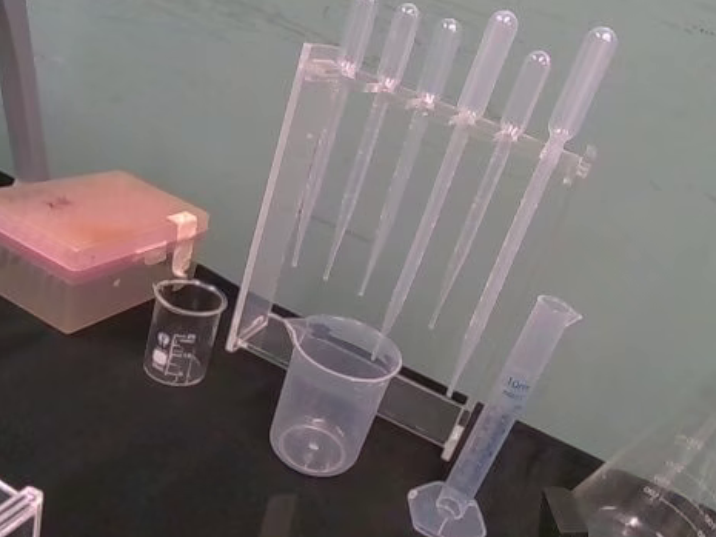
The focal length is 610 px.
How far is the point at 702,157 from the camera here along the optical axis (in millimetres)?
543

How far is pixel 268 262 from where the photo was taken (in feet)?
1.251

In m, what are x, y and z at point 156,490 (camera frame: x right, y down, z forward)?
(-0.091, 0.100, 0.271)

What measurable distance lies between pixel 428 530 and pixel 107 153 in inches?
26.86

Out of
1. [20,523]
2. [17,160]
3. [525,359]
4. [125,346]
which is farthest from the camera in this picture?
[17,160]

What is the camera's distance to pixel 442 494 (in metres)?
0.309

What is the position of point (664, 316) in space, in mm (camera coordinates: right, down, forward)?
(308, 48, 592)

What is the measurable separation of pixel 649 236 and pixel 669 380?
6.12 inches

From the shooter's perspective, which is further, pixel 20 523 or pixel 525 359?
pixel 525 359

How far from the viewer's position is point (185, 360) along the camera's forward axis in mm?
332

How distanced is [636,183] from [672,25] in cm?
14.0

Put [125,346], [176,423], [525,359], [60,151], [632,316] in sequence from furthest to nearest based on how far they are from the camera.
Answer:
1. [60,151]
2. [632,316]
3. [125,346]
4. [176,423]
5. [525,359]

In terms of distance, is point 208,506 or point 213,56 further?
point 213,56

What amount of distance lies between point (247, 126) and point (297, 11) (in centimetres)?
13.9

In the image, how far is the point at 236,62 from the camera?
695 mm

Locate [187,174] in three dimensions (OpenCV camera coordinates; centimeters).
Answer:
(-21.0, -11.5, 76.5)

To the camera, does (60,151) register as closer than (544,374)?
No

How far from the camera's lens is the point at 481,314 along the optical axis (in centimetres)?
35.9

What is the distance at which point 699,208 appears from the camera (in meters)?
0.555

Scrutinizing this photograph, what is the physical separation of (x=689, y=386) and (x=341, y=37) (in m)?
0.509

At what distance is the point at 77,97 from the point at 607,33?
0.710 m

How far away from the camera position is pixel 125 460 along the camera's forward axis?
0.282m

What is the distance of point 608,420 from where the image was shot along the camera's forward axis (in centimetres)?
64.3
